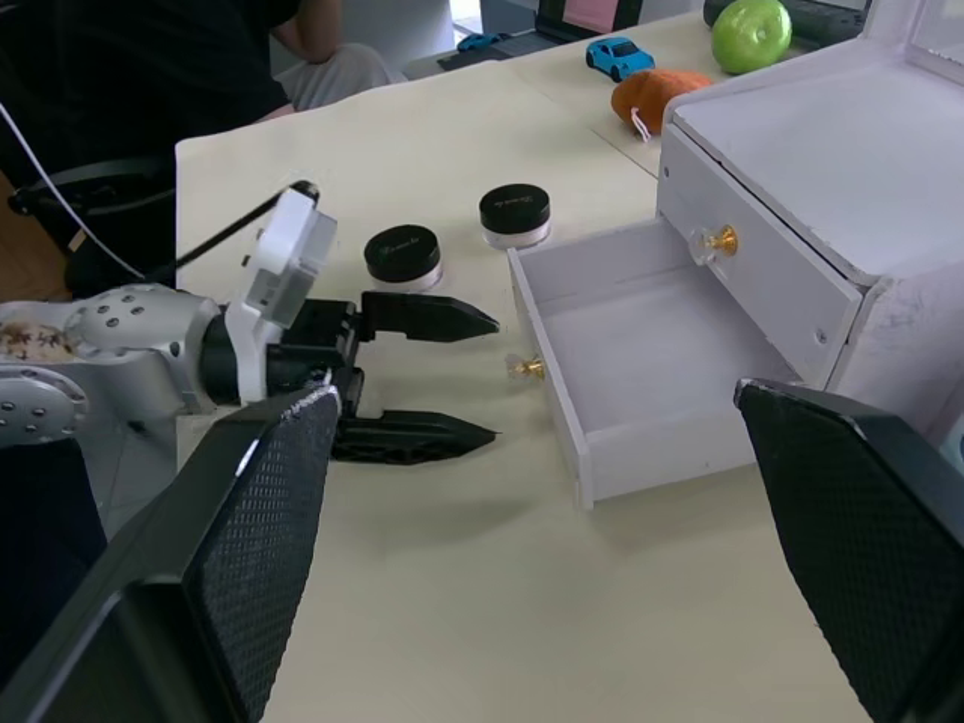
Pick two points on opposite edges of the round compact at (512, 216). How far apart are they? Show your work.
Physical size ≈ 5.2 cm
Endpoints: (480, 219), (551, 213)
Size in the image = √((551 − 480)² + (219 − 213)²) = 71 px
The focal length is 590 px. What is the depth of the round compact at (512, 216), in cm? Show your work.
Distance from the camera = focal length × physical size / size in the image = 590 × 5.2 / 71 = 43.2 cm
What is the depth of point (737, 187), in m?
0.251
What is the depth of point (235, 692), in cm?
6.3
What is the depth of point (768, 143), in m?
0.267
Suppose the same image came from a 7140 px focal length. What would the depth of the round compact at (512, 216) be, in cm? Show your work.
Distance from the camera = focal length × physical size / size in the image = 7140 × 5.2 / 71 = 522.9 cm
